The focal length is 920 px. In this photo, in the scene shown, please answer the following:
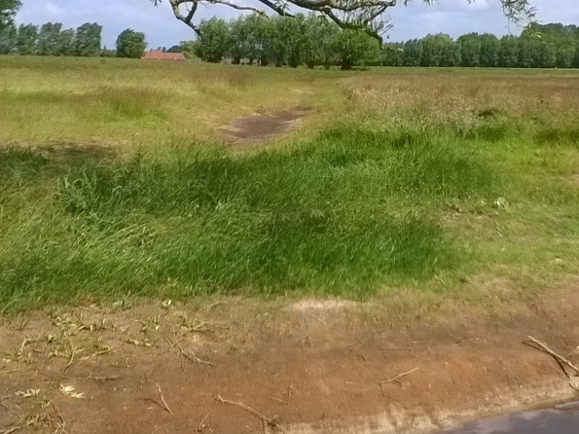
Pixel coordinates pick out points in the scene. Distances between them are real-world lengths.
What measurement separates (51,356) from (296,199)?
14.1 feet

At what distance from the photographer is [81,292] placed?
25.1ft

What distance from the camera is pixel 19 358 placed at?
22.4ft

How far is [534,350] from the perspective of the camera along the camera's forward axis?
785 centimetres

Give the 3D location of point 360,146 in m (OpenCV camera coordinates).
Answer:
(1.18, -1.16, 15.15)

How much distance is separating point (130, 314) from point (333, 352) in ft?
5.38

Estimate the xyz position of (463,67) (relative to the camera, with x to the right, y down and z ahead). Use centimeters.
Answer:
(1484, -1274, 7726)

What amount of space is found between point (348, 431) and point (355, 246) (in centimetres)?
274

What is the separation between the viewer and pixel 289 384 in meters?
6.97

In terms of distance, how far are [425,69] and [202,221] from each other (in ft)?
208

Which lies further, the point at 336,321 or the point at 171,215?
the point at 171,215

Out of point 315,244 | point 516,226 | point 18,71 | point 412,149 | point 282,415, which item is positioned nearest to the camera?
point 282,415

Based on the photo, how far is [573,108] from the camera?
23.3m

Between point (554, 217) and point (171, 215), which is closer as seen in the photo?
point (171, 215)

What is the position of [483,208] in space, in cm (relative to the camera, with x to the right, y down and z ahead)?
(252, -11, 1181)

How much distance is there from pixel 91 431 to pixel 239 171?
531 centimetres

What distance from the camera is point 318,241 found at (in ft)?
29.7

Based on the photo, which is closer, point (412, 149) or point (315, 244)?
point (315, 244)

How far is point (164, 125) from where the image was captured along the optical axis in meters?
22.6

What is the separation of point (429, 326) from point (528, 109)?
16.1 meters

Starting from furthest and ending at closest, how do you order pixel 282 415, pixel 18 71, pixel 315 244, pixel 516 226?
pixel 18 71 > pixel 516 226 > pixel 315 244 > pixel 282 415

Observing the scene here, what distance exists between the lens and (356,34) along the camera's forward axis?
10.9m

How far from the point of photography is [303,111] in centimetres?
3122
